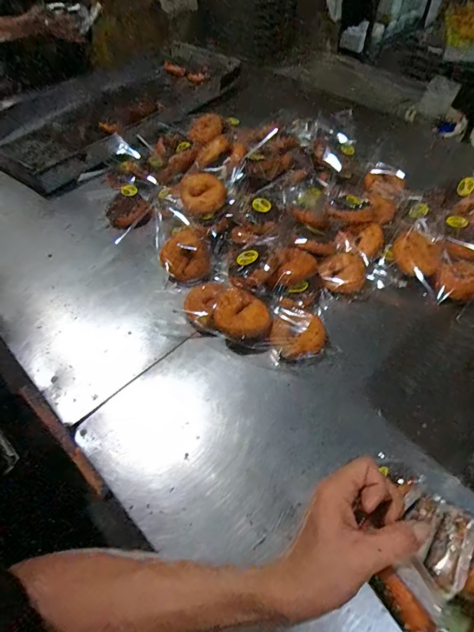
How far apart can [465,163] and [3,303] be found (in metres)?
2.242

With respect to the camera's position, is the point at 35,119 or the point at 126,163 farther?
the point at 35,119

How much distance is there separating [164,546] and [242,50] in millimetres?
1175

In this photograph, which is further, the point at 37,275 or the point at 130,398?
the point at 37,275

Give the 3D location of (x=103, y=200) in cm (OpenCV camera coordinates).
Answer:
(-35.7, -30.8, 98.0)

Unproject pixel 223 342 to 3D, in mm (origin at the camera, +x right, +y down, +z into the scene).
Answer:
(-23, 46, 644)

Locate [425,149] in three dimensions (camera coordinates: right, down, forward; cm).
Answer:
(101.5, -89.5, 197.7)

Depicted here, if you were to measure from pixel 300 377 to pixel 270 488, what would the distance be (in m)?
0.182

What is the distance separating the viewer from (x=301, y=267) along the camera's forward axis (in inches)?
27.39

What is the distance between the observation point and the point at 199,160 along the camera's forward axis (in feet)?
2.773

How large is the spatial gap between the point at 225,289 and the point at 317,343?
0.610 ft

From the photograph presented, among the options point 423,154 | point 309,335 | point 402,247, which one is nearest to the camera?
point 309,335

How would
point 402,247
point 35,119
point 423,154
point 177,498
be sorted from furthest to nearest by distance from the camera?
point 423,154 → point 35,119 → point 402,247 → point 177,498

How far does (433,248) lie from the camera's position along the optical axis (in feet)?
2.330

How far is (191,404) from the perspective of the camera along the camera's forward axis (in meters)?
0.595

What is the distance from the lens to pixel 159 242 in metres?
0.767

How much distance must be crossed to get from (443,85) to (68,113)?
189.7cm

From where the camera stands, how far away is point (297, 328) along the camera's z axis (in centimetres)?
63.9

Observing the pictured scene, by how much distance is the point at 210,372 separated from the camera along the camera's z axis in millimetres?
626

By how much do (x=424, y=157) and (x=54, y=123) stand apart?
178.8 centimetres

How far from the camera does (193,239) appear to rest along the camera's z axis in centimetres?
72.8

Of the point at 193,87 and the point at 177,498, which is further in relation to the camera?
the point at 193,87

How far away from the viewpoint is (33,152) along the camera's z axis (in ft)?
4.130
